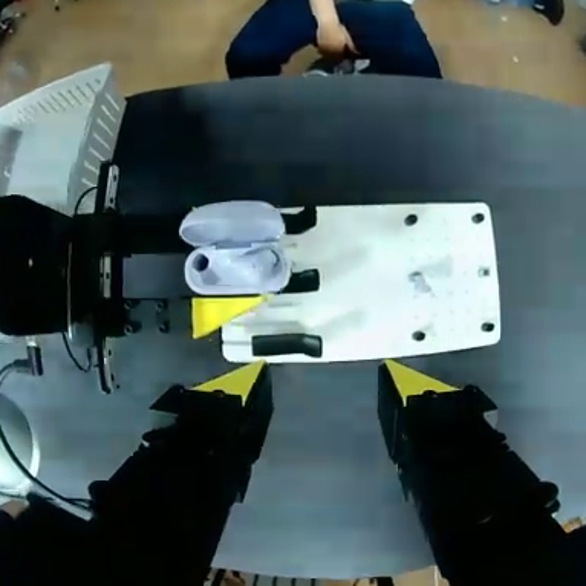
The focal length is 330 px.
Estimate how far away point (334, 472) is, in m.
0.30
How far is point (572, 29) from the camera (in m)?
1.37
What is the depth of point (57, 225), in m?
0.13
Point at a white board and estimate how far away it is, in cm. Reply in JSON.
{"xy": [409, 283], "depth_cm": 32.7}
